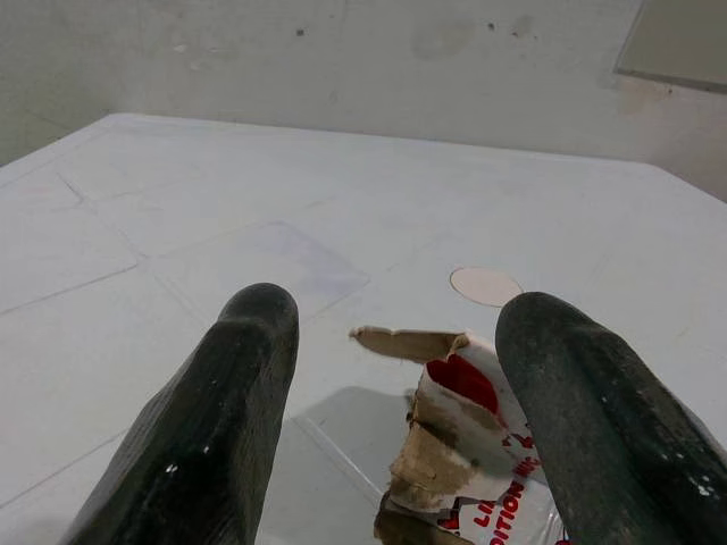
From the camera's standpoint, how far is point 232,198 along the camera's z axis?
15.98 inches

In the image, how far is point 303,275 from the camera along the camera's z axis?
30.2 cm

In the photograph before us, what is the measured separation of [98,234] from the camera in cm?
32.1

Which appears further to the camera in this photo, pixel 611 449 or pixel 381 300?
pixel 381 300

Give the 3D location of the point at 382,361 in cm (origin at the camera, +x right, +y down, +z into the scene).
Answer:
(0.6, 4.4, 23.5)

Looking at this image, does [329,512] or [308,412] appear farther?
[308,412]

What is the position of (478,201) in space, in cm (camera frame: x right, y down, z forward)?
(11.2, -7.5, 47.9)

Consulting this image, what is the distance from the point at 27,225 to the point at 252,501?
0.342 metres

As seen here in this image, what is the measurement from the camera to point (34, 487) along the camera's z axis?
0.158m

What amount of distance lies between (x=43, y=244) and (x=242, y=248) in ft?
0.412

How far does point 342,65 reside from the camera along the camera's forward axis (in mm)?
661

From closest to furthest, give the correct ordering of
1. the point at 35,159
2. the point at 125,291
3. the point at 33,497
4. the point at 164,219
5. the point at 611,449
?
the point at 611,449, the point at 33,497, the point at 125,291, the point at 164,219, the point at 35,159

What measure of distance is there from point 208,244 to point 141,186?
0.134 m

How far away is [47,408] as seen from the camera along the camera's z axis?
0.612 feet

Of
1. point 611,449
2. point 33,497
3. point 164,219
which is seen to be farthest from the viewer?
point 164,219

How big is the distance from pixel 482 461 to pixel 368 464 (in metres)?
0.050

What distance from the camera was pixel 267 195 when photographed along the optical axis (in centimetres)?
42.1

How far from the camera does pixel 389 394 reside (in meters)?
0.216

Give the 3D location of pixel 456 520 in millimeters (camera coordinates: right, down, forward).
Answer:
(28, 81, 153)

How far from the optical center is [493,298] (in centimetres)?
30.1

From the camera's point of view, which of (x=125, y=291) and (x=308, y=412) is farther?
(x=125, y=291)

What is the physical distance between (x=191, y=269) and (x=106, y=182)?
18.7cm

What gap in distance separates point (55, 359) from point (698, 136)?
101.6cm
